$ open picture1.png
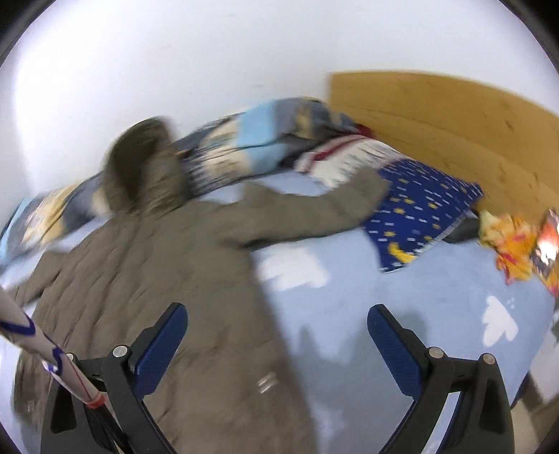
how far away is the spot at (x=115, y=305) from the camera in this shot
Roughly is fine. 0.26 m
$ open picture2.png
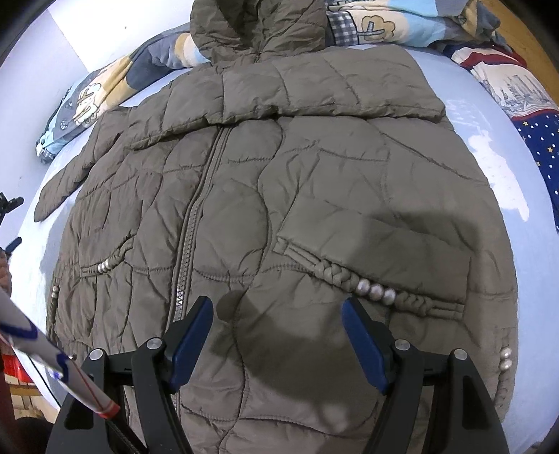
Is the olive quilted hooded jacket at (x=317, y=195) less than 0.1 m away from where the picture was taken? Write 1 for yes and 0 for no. 0
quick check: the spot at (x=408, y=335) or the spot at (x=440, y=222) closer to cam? The spot at (x=408, y=335)
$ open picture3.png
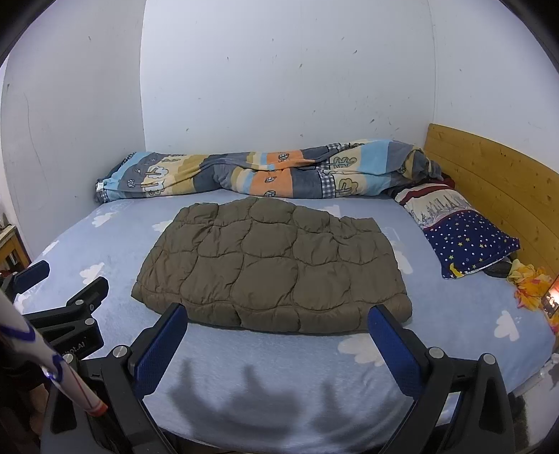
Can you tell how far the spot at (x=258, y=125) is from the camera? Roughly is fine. 1.22 m
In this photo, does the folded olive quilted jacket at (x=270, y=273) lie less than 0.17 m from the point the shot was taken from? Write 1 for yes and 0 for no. 0
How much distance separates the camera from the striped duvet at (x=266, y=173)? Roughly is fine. 0.91 m
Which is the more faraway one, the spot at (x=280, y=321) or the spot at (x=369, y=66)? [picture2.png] The spot at (x=369, y=66)
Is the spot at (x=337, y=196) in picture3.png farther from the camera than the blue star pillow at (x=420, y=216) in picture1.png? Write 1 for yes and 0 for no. 1
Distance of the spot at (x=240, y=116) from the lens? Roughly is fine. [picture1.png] 0.72 m
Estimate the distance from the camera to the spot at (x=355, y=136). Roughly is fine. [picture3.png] 1.21 m
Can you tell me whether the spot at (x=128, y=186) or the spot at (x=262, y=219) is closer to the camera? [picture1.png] The spot at (x=262, y=219)
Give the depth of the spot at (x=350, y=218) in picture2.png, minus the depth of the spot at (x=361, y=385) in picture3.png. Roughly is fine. -0.12 m
